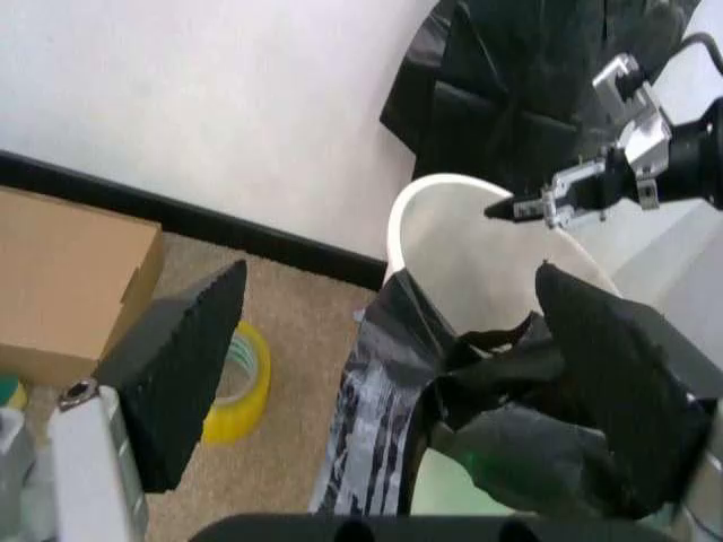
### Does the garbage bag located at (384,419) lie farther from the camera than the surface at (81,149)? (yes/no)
no

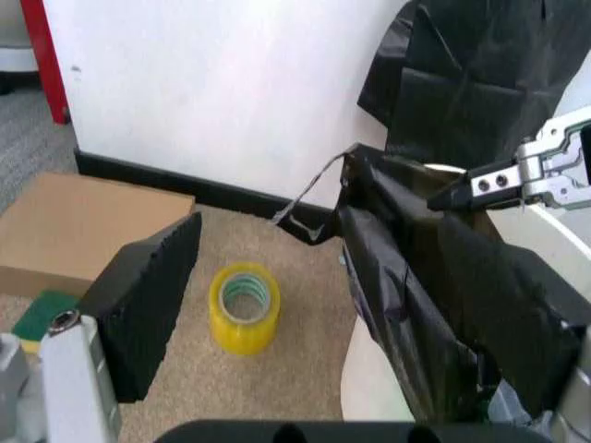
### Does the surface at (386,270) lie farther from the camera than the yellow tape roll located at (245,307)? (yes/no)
no

